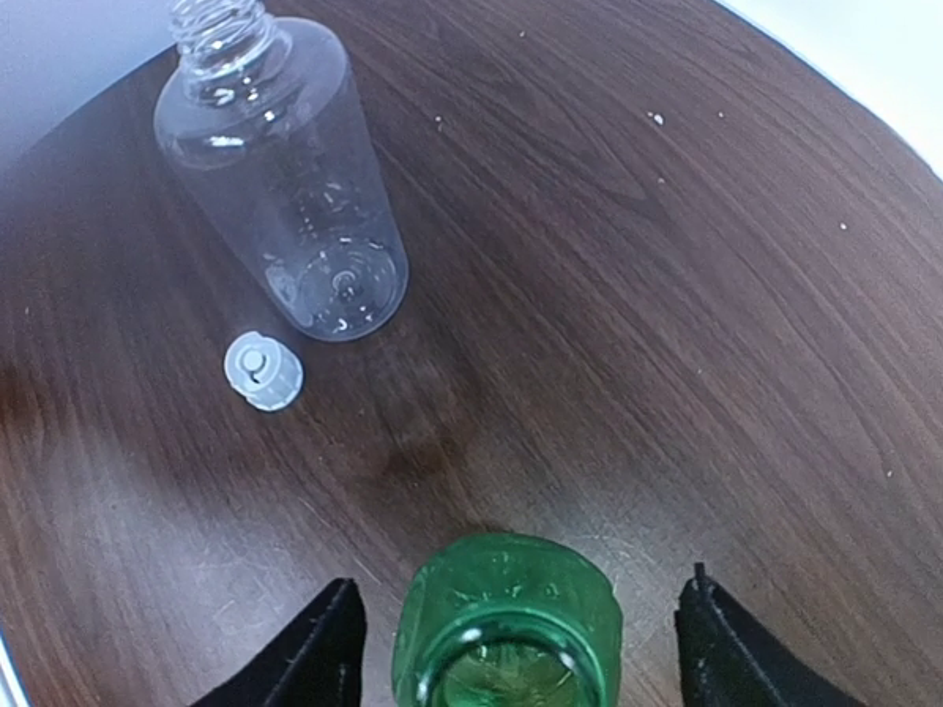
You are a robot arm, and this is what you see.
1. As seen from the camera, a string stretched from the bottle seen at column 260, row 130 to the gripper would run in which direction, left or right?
right
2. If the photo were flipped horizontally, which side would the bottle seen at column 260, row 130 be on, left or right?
right
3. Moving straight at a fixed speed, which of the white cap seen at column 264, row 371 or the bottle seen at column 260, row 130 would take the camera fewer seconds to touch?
the bottle
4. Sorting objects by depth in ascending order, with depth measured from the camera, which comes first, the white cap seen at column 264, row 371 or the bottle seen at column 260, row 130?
the bottle
